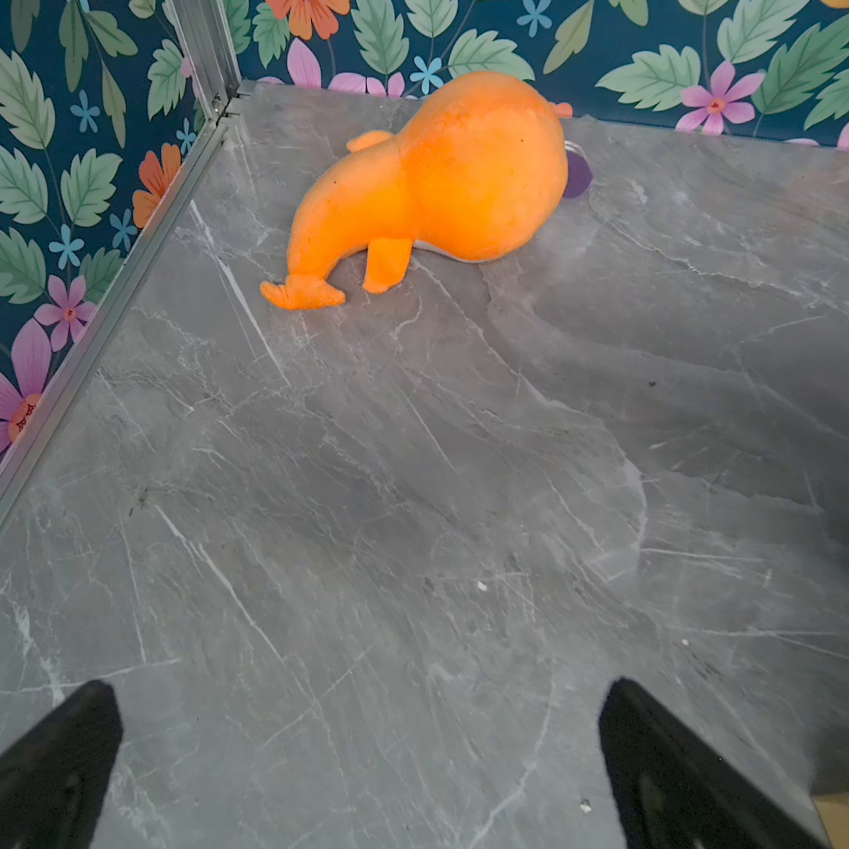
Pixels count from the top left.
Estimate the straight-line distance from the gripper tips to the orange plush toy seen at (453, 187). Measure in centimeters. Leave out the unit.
30.1

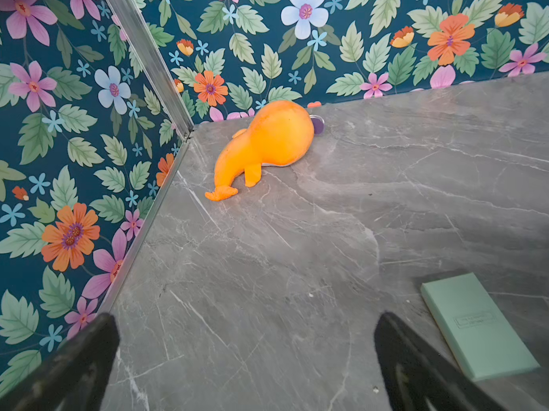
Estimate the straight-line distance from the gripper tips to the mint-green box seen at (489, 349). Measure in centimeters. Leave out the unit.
26.9

